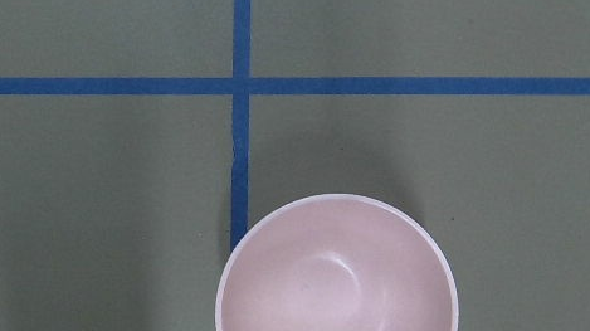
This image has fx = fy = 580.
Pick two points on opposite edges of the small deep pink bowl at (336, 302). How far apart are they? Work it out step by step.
Real size ≈ 12.5 cm
Edge pixels: (215, 314), (457, 314)
Size in the image = 457 − 215 = 242 px
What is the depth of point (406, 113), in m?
0.345
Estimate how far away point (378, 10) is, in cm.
34.3
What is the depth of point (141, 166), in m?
0.350
